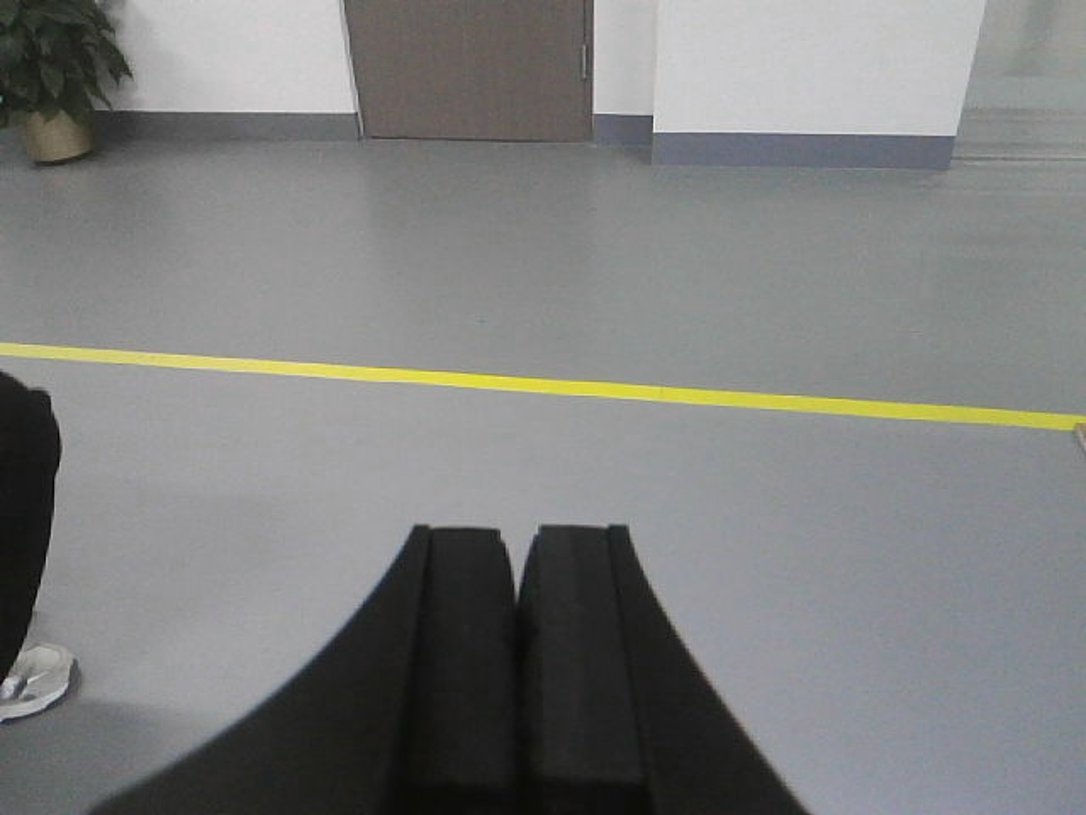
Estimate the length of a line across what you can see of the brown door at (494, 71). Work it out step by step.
Physical span ≈ 91.5 cm
Edge pixels: (353, 71), (591, 71)
Span in the image = 591 - 353 = 238 px
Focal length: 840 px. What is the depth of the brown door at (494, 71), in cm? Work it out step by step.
Depth = focal length × physical span / span in the image = 840 × 91.5 / 238 = 322.9 cm
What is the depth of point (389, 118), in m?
3.32
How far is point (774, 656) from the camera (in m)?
1.16
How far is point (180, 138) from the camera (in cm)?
353.9
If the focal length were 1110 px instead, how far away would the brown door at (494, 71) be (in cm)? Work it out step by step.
Depth = focal length × physical span / span in the image = 1110 × 91.5 / 238 = 426.7 cm
